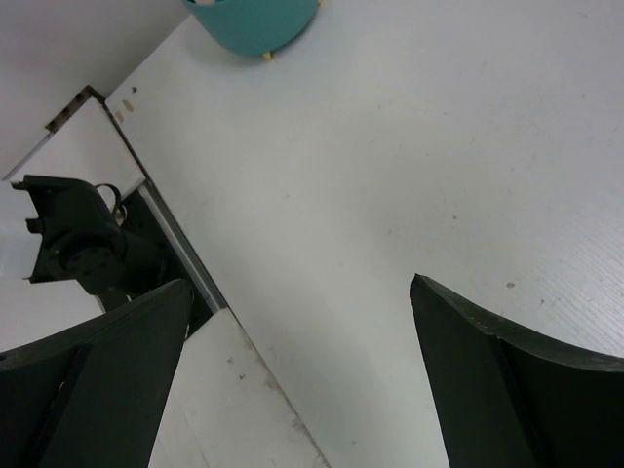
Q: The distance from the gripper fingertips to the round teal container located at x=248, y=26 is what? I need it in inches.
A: 13.7 inches
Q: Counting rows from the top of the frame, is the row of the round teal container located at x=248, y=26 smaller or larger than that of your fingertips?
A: smaller
